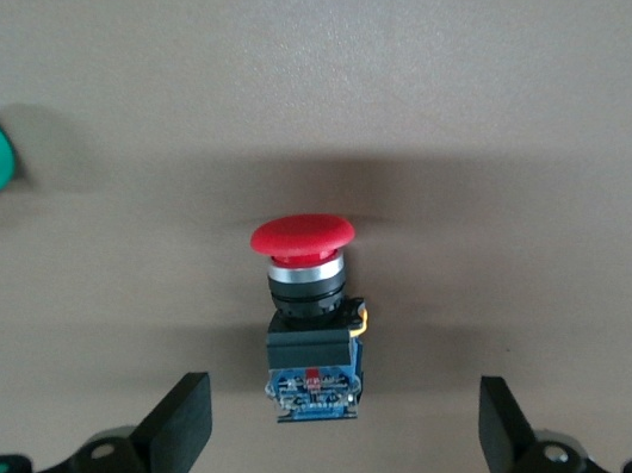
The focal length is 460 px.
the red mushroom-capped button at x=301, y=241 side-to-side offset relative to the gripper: 0.017 metres to the left
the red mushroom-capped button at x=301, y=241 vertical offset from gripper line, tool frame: 0.052 metres up
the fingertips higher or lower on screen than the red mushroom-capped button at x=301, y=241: lower
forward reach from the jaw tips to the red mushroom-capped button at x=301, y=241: 0.008 metres
